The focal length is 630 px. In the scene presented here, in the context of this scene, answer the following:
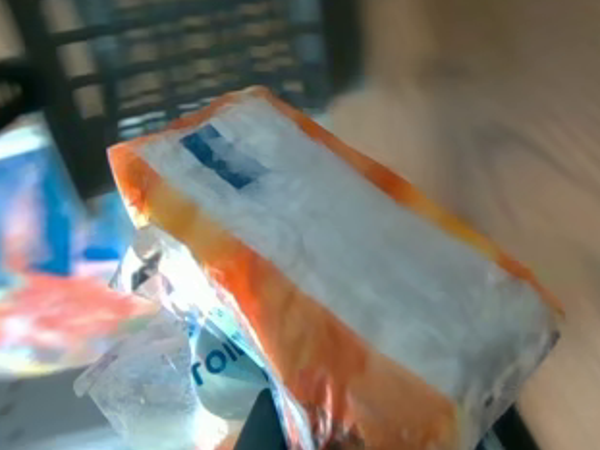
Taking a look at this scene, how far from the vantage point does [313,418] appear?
0.069 meters

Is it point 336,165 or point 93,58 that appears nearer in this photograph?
point 336,165

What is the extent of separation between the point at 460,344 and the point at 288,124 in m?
0.042

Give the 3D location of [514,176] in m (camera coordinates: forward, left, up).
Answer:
(0.319, -0.111, 0.025)

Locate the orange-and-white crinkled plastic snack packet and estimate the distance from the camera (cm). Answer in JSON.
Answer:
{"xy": [334, 304], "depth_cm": 7.6}

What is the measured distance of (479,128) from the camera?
349mm

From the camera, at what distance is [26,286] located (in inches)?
52.02

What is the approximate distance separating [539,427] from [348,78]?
1.113ft

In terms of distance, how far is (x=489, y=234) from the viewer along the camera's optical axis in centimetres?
37.6

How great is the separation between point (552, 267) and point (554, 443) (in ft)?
0.392

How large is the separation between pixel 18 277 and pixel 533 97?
1.263 m

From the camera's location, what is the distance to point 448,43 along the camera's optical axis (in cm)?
36.2

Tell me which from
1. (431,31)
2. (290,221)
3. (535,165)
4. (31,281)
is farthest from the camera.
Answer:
(31,281)

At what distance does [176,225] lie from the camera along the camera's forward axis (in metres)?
0.086

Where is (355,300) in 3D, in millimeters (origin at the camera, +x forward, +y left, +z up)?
(76, -7, -9)

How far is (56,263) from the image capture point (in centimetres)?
133.1

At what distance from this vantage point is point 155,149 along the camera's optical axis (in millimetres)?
92

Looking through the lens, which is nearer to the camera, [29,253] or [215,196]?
[215,196]
